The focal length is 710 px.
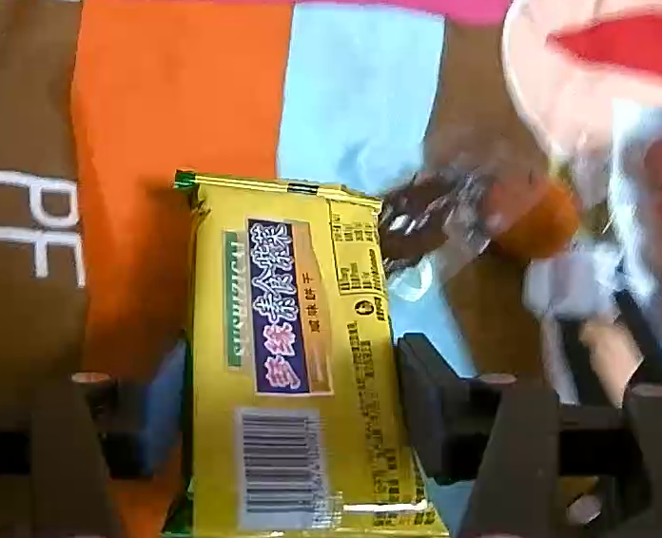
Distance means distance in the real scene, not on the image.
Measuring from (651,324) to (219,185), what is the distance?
0.126m

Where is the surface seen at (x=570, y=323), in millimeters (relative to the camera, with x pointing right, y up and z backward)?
(89, -22, -253)

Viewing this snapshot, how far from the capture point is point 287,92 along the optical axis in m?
0.240

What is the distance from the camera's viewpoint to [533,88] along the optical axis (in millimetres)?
285

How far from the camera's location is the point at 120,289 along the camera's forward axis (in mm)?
190

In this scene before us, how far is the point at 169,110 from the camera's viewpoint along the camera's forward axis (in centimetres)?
22.1

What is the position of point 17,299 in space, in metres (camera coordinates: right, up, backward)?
(-0.077, -0.009, -0.163)

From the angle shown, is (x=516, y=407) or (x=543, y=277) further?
(x=543, y=277)

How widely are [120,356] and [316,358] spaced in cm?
6.0

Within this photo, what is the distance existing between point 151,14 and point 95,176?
0.211 ft

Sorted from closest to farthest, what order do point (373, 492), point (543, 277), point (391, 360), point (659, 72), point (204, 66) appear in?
point (373, 492)
point (391, 360)
point (204, 66)
point (543, 277)
point (659, 72)

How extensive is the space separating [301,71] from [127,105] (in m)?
0.064

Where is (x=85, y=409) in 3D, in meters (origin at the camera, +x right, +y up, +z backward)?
(-0.034, -0.020, -0.093)

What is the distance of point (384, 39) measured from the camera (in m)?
0.254

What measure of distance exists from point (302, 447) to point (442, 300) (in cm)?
11.3

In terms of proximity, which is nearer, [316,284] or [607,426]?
[607,426]

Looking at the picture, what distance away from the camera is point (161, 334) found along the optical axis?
0.627 ft

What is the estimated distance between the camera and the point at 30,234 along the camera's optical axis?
0.173 metres

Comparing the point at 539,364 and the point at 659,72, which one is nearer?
the point at 539,364

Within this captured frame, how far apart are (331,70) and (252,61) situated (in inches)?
1.16

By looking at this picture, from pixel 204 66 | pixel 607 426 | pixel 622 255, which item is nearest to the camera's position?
pixel 607 426

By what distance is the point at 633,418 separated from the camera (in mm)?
91

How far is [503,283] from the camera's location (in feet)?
0.845
